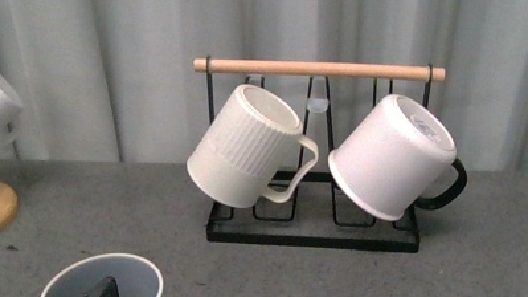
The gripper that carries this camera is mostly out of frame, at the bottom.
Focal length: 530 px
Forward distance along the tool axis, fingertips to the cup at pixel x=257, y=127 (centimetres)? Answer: 35.7 cm.
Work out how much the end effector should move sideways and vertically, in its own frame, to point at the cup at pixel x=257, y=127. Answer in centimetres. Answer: Left by 3.2 cm, down by 13.3 cm.
